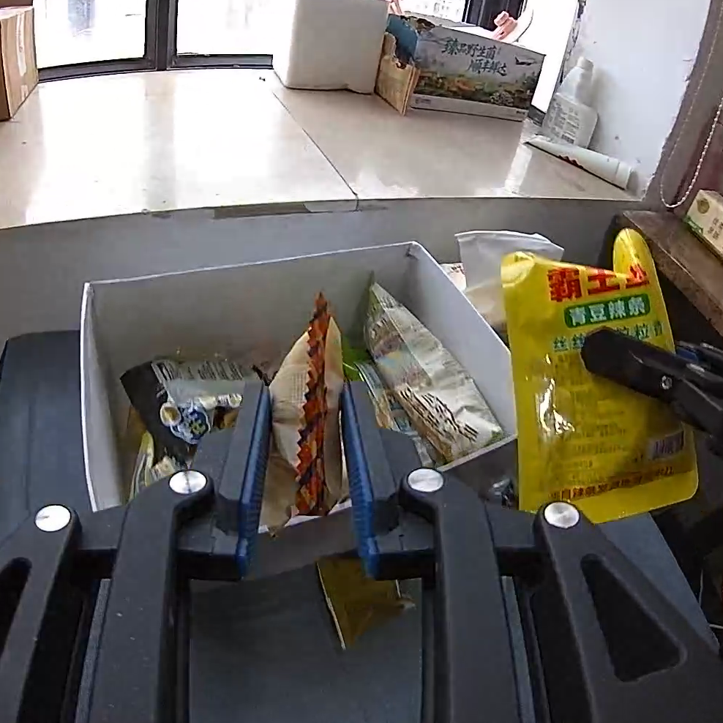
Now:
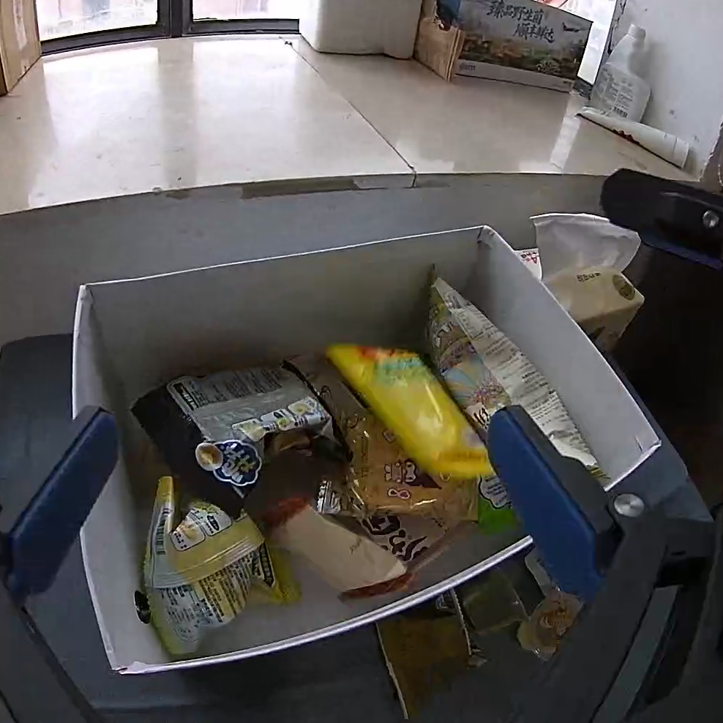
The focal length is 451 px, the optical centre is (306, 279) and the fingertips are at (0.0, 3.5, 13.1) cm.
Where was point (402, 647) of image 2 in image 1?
[339, 584]
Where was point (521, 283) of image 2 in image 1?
[443, 289]
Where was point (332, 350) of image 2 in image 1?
[285, 340]
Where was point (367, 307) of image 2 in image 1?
[317, 305]
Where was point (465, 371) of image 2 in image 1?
[395, 358]
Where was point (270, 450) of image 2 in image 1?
[221, 421]
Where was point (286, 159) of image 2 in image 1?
[252, 186]
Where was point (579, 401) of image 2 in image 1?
[488, 385]
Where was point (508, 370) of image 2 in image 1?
[431, 358]
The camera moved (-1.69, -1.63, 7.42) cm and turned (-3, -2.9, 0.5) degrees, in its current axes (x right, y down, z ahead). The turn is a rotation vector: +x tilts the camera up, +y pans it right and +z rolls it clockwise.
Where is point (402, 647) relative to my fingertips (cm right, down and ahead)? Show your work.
Same point in image 1: (339, 584)
Lens distortion: too large to triangulate
Depth ≈ 18.9 cm
Right of the camera ≈ 5.5 cm
Down from the camera ≈ 20.9 cm
From the fingertips = (right, down, depth) − fingertips = (5.5, 20.9, 18.9) − (0.0, 3.5, 13.1) = (5.5, 17.4, 5.8) cm
Between the fingers? no
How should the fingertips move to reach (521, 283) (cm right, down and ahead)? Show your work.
Same point in image 1: (443, 289)
Lens distortion: too large to triangulate
Depth ≈ 29.4 cm
Right of the camera ≈ 15.2 cm
Down from the camera ≈ 0.3 cm
From the fingertips = (right, down, depth) − fingertips = (15.2, 0.3, 29.4) − (0.0, 3.5, 13.1) = (15.2, -3.2, 16.3) cm
Between the fingers? no
